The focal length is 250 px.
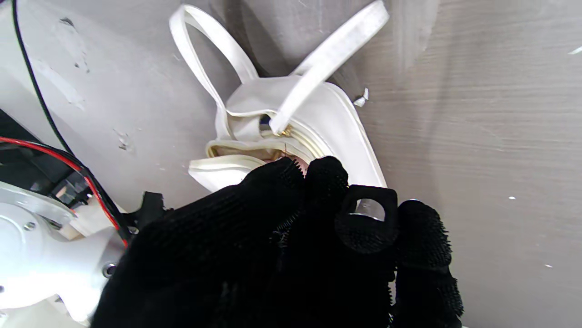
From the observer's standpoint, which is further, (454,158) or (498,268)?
(498,268)

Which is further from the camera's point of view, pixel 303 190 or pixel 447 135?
pixel 447 135

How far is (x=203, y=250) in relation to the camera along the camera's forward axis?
0.213 feet

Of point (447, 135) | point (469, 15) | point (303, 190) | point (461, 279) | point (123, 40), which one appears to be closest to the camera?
point (303, 190)

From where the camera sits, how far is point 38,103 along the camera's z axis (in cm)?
57.1

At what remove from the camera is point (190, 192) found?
1.949 feet

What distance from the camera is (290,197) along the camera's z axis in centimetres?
9.2

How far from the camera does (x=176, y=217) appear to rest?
0.068 meters

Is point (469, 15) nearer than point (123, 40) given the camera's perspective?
Yes

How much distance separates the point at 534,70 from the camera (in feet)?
0.518

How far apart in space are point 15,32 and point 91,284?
45.2cm

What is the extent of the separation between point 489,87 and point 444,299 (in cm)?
16.4

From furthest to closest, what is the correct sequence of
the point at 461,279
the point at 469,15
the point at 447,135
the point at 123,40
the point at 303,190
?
the point at 461,279, the point at 123,40, the point at 447,135, the point at 469,15, the point at 303,190

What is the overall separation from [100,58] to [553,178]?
52.7 cm

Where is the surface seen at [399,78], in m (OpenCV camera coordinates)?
(0.092, -0.076, 0.198)

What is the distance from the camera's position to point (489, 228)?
10.84 inches

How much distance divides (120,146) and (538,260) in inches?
28.72

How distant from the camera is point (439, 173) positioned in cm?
24.9

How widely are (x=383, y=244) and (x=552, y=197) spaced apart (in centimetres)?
23.7

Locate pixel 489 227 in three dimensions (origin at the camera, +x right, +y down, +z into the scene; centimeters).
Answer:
(22.8, 5.9, 27.4)

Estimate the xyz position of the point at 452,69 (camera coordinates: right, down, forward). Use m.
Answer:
(0.121, -0.075, 0.177)

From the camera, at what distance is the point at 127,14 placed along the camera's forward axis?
26.4cm

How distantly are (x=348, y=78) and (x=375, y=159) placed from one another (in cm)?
8.8
